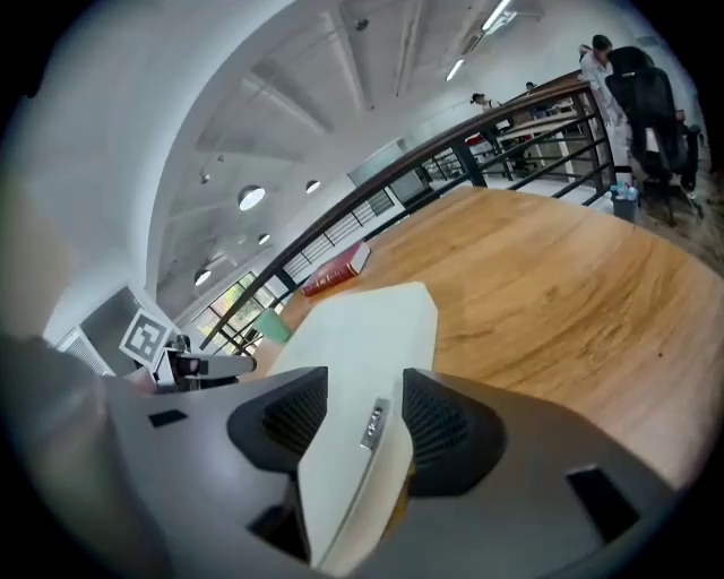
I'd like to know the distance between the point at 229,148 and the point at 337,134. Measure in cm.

Around 367 centimetres, point to point.

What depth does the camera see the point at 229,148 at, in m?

Roughly 2.30 metres.

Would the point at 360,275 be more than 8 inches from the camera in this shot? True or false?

True

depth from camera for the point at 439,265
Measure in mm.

Roughly 307 millimetres from the viewpoint.

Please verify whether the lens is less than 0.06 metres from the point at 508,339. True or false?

False

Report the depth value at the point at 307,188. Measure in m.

It's about 4.76 metres away.

